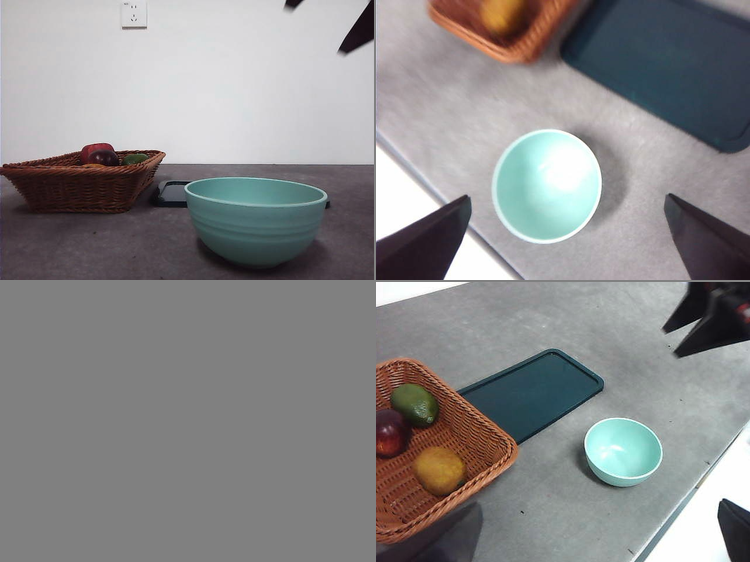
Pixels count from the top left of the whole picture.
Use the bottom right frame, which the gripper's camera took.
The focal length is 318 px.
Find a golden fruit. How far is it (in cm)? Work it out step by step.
Pixel: (415, 405)
Edges: (397, 387), (434, 420)
Size in the image = √((434 − 397)² + (420 − 387)²) = 50 px
Physical size ≈ 7.4 cm
Distance from the camera = focal length × physical size ÷ size in the image = 318 × 7.4 ÷ 50 = 47.1 cm
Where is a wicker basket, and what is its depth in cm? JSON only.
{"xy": [477, 428], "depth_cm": 47.0}
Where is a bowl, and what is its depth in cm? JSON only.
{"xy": [622, 450], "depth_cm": 53.4}
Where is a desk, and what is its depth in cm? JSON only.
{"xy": [604, 328], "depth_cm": 80.4}
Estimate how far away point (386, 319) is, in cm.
69.9
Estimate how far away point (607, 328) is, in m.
0.81
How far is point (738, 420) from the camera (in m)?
0.64
